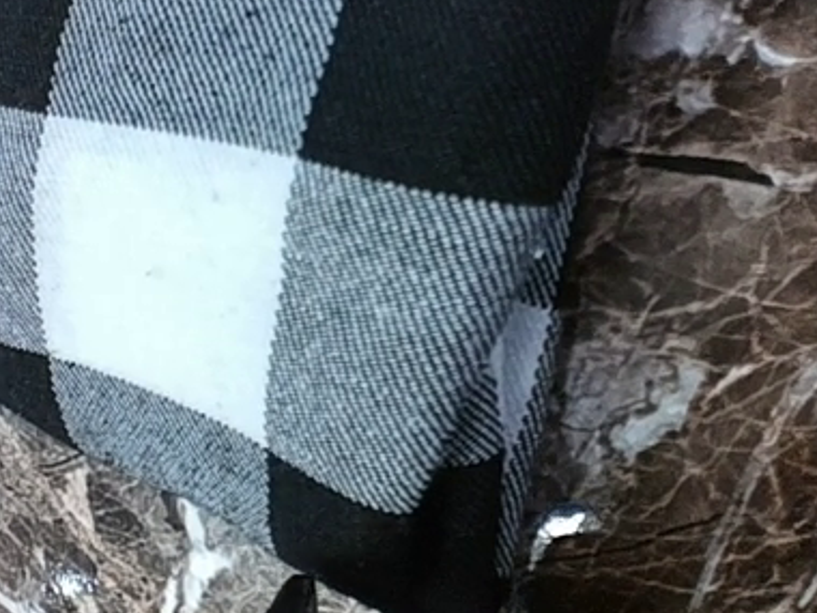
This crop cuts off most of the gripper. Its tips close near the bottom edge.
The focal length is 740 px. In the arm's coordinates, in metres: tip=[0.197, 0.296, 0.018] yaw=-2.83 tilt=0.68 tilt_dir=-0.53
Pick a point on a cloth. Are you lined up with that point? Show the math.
Cloth: pixel (175, 121)
Spot straight below the gripper: (413, 605)
Offset right in the picture ≈ -0.019 m
Offset up in the picture ≈ 0.065 m
Picture right, in the arm's axes = (cos(yaw), sin(yaw)) = (cos(-2.83), sin(-2.83)) = (-0.952, -0.307)
Picture up, in the arm's axes = (-sin(yaw), cos(yaw)) = (0.307, -0.952)
Move = offset right × picture right + offset up × picture up = -0.019 × (-0.952, -0.307) + 0.065 × (0.307, -0.952) = (0.038, -0.056) m
New position = tip + move = (0.197, 0.296) + (0.038, -0.056) = (0.235, 0.240) m
Length of the move = √(0.038² + (-0.056)²) = 0.068 m
Lined up (within 0.02 m)? 0.068 ≥ 0.02, so no
